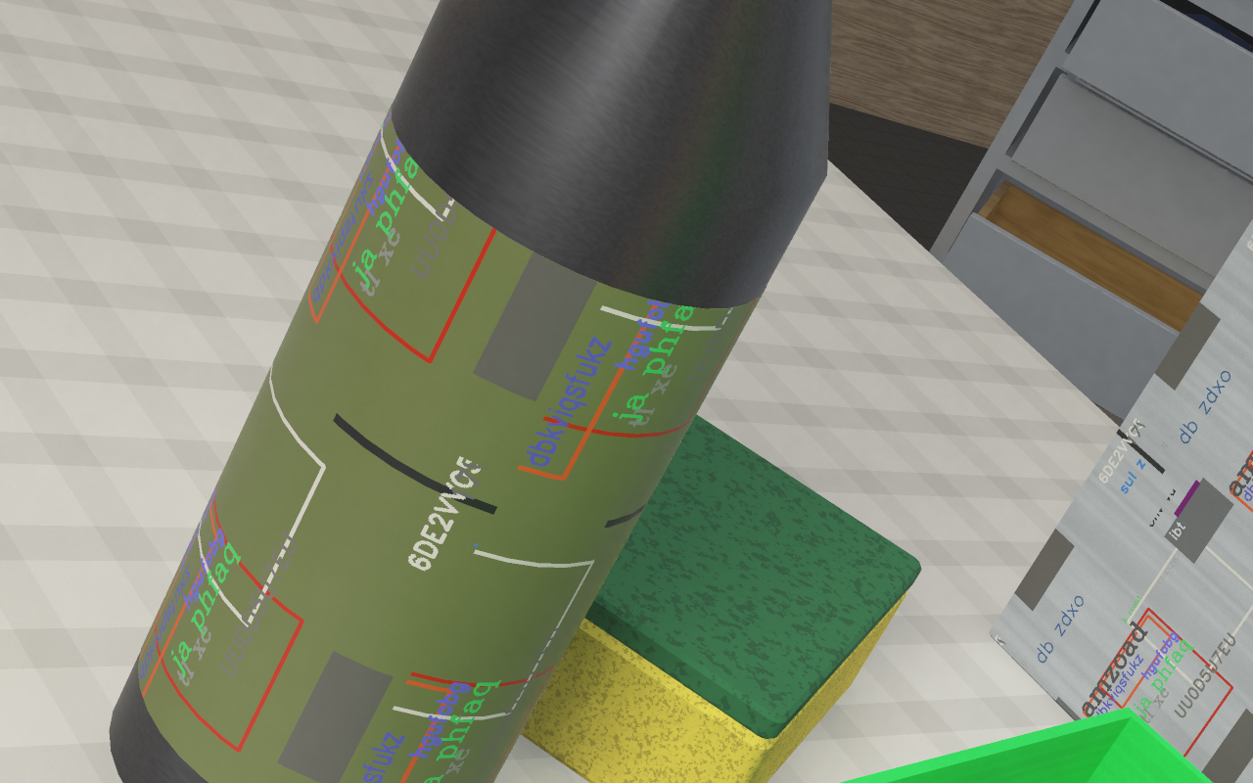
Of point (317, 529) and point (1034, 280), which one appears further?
point (1034, 280)

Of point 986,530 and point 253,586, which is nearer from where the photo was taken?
point 253,586

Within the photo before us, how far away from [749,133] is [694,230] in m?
0.017

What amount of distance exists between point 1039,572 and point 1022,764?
0.192 metres

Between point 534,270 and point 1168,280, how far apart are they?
78.30 inches

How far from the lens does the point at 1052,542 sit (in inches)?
24.96

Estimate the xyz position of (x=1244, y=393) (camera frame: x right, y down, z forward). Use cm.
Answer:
(14.8, 0.1, 59.6)

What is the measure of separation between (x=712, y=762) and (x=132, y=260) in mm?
210

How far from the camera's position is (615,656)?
495 millimetres

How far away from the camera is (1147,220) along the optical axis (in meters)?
2.234

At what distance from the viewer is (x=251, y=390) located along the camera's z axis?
0.581 meters

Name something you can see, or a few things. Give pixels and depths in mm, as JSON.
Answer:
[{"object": "sponge", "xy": [719, 625], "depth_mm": 506}]

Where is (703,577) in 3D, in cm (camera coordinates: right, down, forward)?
(1.6, 3.9, 52.0)

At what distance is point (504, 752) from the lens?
17.36 inches

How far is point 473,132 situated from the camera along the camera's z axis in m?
0.378

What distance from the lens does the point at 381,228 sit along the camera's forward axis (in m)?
0.393

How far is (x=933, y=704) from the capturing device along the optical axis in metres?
0.602

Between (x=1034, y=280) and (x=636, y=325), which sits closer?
(x=636, y=325)
